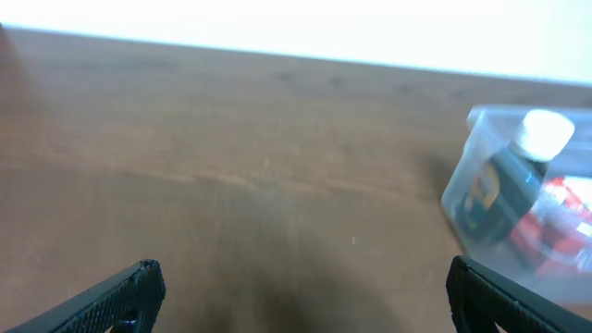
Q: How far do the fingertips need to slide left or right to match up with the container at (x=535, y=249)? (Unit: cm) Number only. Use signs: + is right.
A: 15.6
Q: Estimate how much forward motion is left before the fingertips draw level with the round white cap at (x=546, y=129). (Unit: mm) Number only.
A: 126
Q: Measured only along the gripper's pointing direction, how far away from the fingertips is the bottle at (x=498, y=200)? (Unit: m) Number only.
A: 0.118
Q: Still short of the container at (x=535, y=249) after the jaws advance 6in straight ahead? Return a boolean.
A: false
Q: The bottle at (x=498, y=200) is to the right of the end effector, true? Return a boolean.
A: true
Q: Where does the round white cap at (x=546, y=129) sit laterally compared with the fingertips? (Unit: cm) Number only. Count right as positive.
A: 17.2
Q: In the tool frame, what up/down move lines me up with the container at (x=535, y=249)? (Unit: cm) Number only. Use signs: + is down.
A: 6.2
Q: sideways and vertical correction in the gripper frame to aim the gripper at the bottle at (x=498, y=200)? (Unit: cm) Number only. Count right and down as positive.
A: 15.0, 4.7
